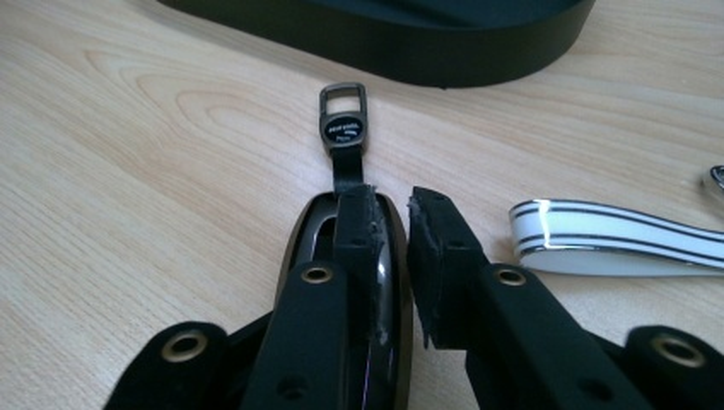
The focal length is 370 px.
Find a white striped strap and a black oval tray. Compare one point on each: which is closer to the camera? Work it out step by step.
White striped strap: pixel (615, 238), depth ≈ 10.7 cm
Black oval tray: pixel (385, 40), depth ≈ 16.3 cm
Comparison: 10.7 < 16.3
Answer: white striped strap
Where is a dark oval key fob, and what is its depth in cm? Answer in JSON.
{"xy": [306, 234], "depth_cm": 10.3}
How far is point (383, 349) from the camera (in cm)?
8.0
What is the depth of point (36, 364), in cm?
11.8
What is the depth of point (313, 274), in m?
0.071
